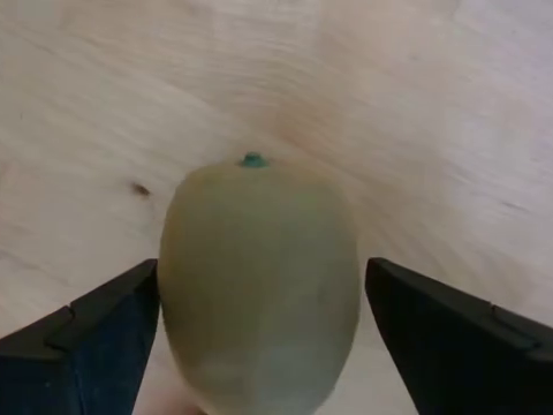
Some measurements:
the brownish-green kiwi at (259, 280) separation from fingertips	0.9 in.
